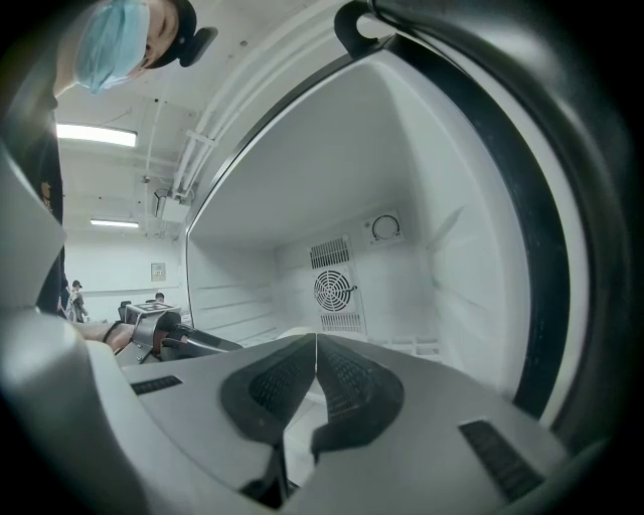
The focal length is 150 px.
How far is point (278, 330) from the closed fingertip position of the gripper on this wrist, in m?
0.307

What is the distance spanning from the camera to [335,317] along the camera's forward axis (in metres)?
0.287

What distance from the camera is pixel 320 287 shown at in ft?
0.994

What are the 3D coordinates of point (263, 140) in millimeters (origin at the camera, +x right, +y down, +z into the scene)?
(-45, -98, 105)

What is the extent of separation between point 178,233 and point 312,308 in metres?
4.318

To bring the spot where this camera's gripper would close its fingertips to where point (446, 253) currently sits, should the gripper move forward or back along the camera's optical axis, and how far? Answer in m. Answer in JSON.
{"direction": "back", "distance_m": 0.021}

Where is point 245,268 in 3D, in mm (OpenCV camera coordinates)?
(-168, 24, 332)

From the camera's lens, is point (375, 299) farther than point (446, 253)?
Yes

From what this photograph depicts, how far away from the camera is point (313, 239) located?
324 mm

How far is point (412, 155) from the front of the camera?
0.091 meters

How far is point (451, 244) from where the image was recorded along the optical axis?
71mm

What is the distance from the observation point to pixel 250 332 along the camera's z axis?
0.305m

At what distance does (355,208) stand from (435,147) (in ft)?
0.641

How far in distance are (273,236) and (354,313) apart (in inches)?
9.05

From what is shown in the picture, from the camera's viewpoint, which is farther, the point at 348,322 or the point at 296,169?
the point at 348,322

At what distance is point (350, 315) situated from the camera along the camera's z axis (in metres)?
0.270

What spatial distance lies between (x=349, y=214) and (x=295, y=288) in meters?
0.205

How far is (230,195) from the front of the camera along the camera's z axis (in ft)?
0.548

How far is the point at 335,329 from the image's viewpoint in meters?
0.290

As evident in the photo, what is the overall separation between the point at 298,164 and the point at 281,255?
10.64 inches

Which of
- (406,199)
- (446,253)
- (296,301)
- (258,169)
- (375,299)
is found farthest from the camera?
(296,301)

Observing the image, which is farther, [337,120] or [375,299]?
[375,299]

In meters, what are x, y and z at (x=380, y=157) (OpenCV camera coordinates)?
(0.064, -0.102, 0.131)

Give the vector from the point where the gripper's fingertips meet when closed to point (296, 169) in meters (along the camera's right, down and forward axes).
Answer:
(-0.015, -0.145, 0.038)

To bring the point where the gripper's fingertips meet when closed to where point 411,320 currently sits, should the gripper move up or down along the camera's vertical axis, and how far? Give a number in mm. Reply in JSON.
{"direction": "down", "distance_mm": 47}

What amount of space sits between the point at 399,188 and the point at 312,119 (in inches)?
5.92

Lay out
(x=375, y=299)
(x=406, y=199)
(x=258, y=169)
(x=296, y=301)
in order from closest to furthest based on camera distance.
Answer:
(x=258, y=169)
(x=406, y=199)
(x=375, y=299)
(x=296, y=301)
